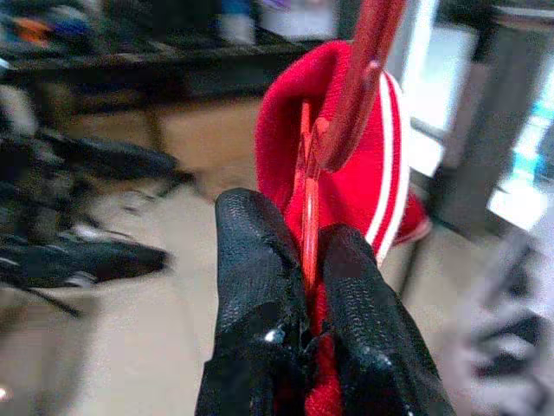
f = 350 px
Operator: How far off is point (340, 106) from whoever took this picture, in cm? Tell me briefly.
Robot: 6.1 cm.
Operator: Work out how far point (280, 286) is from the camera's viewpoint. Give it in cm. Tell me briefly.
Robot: 6.1 cm, roughly.
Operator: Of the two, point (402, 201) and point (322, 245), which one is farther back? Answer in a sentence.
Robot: I'd go with point (402, 201).
